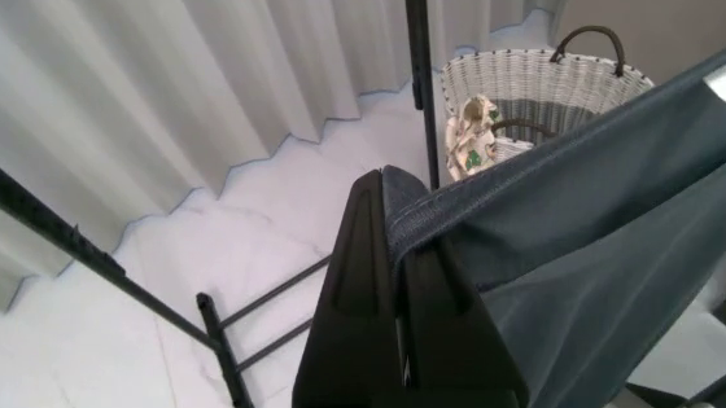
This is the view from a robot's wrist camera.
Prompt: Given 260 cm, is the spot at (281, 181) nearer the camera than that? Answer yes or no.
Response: yes

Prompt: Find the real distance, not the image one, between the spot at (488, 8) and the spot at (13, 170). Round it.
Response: 161 cm

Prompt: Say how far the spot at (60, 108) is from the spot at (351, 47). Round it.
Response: 89 cm

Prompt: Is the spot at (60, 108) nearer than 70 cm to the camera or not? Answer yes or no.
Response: no

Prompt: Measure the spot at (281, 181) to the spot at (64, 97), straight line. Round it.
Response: 68 cm

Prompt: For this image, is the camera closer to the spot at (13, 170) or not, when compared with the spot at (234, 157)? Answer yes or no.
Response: yes

